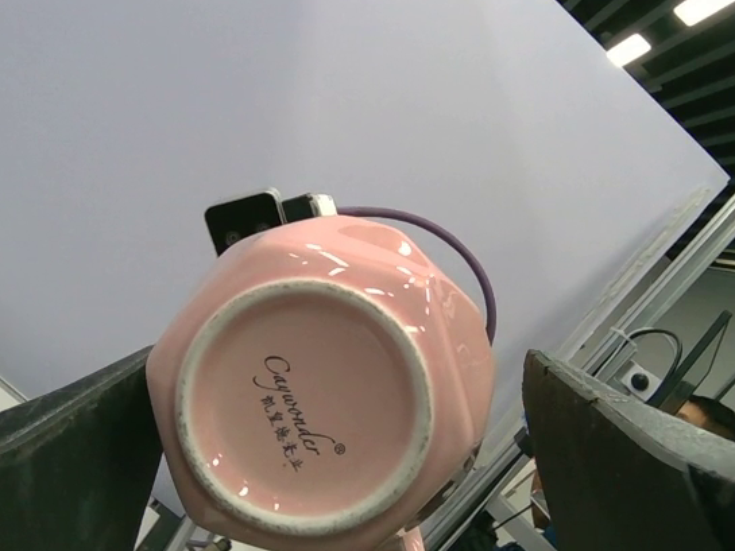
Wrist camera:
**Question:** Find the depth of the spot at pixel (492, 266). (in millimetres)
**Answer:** ~884mm.

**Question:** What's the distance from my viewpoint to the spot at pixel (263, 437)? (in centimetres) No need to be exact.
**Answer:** ~11cm.

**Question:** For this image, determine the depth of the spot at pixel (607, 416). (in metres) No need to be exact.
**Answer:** ~0.10m.

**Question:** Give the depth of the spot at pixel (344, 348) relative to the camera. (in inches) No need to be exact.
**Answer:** ~4in.

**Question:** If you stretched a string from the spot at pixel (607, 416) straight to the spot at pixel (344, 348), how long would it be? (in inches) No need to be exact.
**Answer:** ~2in.

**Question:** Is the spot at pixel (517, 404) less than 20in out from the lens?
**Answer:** No.

